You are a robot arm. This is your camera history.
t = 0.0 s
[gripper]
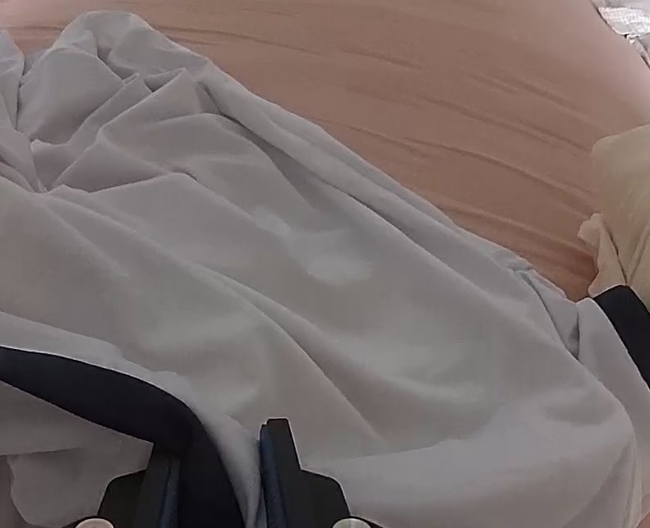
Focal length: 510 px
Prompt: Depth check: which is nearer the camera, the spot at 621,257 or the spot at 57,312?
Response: the spot at 57,312

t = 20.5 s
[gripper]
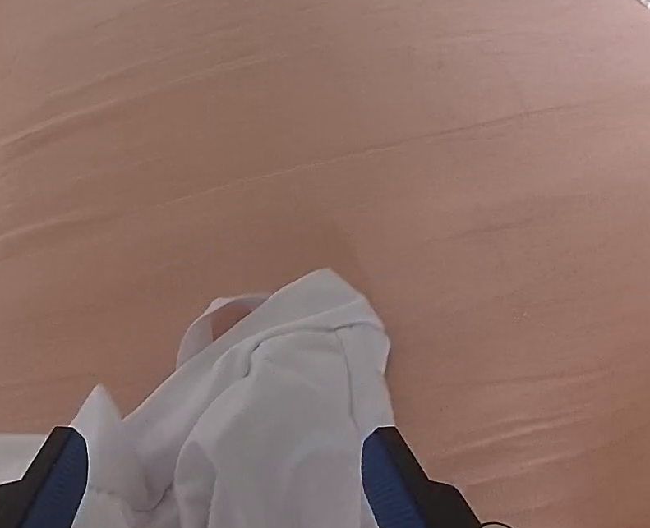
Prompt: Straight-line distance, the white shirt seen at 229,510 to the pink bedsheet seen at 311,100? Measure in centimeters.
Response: around 20.0 centimeters

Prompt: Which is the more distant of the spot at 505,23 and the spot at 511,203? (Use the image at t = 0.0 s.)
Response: the spot at 505,23

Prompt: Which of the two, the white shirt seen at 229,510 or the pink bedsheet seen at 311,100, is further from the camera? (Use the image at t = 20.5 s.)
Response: the pink bedsheet

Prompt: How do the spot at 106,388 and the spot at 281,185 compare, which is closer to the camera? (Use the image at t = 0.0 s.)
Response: the spot at 106,388

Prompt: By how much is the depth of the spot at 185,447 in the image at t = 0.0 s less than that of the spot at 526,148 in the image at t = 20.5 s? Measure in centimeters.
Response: 13.6 centimeters

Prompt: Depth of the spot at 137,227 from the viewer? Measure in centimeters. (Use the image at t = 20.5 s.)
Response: around 23.7 centimeters

